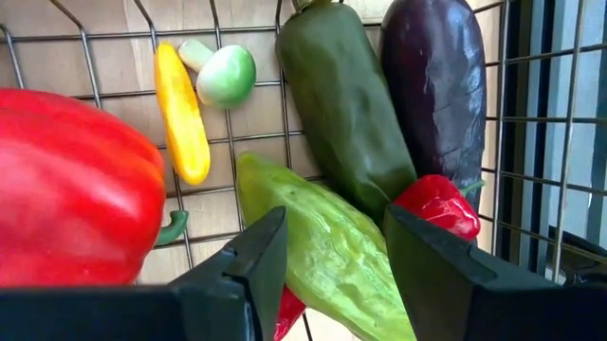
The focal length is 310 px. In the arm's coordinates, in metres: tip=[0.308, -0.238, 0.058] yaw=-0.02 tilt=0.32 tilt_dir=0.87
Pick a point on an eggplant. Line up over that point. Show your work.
Eggplant: pixel (432, 86)
Spot straight below the gripper: (319, 211)
Error right in the image ≈ 0.048 m
Error up in the image ≈ 0.051 m
Image right, in the arm's axes = (cos(yaw), sin(yaw)) = (cos(-0.02), sin(-0.02)) = (1.000, -0.020)
Image up, in the arm's axes = (-sin(yaw), cos(yaw)) = (0.020, 1.000)
Move = error right × image right + error up × image up = 0.048 × (1.000, -0.020) + 0.051 × (0.020, 1.000) = (0.049, 0.050) m
Target = tip + move = (0.308, -0.238) + (0.049, 0.050) = (0.357, -0.188) m
Length of the move = √(0.049² + 0.050²) = 0.070 m
Lined up to begin with (within 0.02 m)? 0.070 ≥ 0.02, so no
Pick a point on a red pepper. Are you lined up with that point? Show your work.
Red pepper: pixel (66, 190)
Spot straight below the gripper: (319, 211)
Error right in the image ≈ -0.079 m
Error up in the image ≈ 0.015 m
Image right, in the arm's axes = (cos(yaw), sin(yaw)) = (cos(-0.02), sin(-0.02)) = (1.000, -0.020)
Image up, in the arm's axes = (-sin(yaw), cos(yaw)) = (0.020, 1.000)
Move = error right × image right + error up × image up = -0.079 × (1.000, -0.020) + 0.015 × (0.020, 1.000) = (-0.079, 0.017) m
Target = tip + move = (0.308, -0.238) + (-0.079, 0.017) = (0.229, -0.221) m
Length of the move = √((-0.079)² + 0.017²) = 0.081 m
Lined up (within 0.02 m)? 0.081 ≥ 0.02, so no
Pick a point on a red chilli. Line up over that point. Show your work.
Red chilli: pixel (436, 210)
Spot straight below the gripper: (319, 211)
Error right in the image ≈ 0.044 m
Error up in the image ≈ 0.001 m
Image right, in the arm's axes = (cos(yaw), sin(yaw)) = (cos(-0.02), sin(-0.02)) = (1.000, -0.020)
Image up, in the arm's axes = (-sin(yaw), cos(yaw)) = (0.020, 1.000)
Move = error right × image right + error up × image up = 0.044 × (1.000, -0.020) + 0.001 × (0.020, 1.000) = (0.044, 0.000) m
Target = tip + move = (0.308, -0.238) + (0.044, 0.000) = (0.352, -0.238) m
Length of the move = √(0.044² + 0.000²) = 0.044 m
Lined up to begin with (within 0.02 m)? 0.044 ≥ 0.02, so no
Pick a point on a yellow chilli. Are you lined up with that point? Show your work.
Yellow chilli: pixel (182, 114)
Spot straight below the gripper: (319, 211)
Error right in the image ≈ -0.056 m
Error up in the image ≈ 0.040 m
Image right, in the arm's axes = (cos(yaw), sin(yaw)) = (cos(-0.02), sin(-0.02)) = (1.000, -0.020)
Image up, in the arm's axes = (-sin(yaw), cos(yaw)) = (0.020, 1.000)
Move = error right × image right + error up × image up = -0.056 × (1.000, -0.020) + 0.040 × (0.020, 1.000) = (-0.055, 0.041) m
Target = tip + move = (0.308, -0.238) + (-0.055, 0.041) = (0.253, -0.197) m
Length of the move = √((-0.055)² + 0.041²) = 0.069 m
Lined up (within 0.02 m)? 0.069 ≥ 0.02, so no
